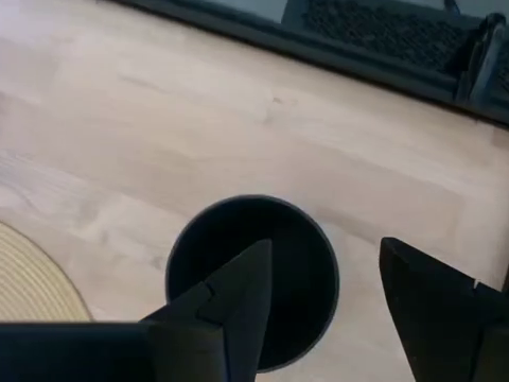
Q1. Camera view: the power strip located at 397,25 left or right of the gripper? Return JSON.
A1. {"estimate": "right"}

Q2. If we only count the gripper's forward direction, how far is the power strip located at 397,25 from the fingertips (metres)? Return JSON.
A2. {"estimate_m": 0.225}

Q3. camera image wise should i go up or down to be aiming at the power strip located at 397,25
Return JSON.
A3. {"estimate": "up"}

